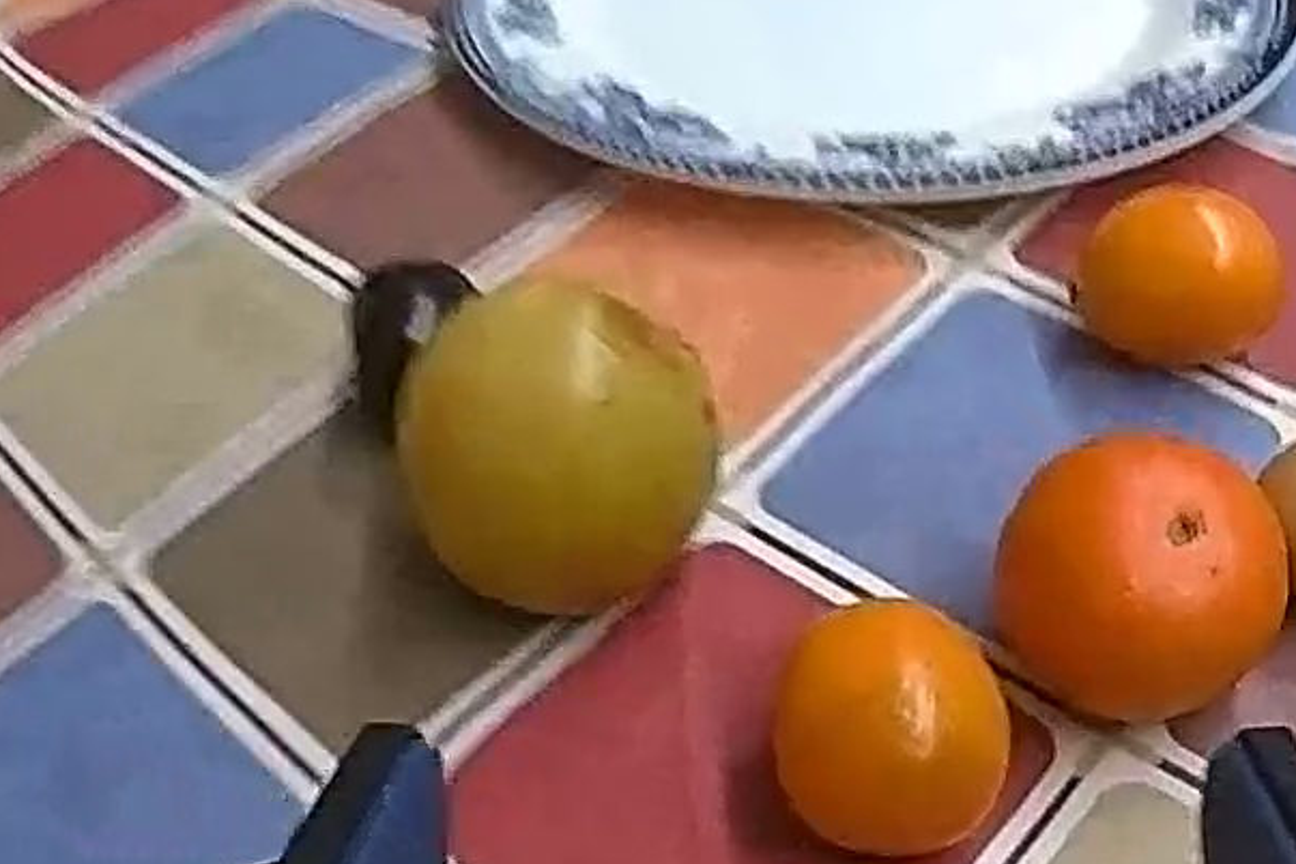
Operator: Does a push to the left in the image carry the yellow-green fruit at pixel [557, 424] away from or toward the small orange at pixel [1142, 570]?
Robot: away from
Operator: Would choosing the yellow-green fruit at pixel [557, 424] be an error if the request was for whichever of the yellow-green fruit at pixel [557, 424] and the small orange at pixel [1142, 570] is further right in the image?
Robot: yes
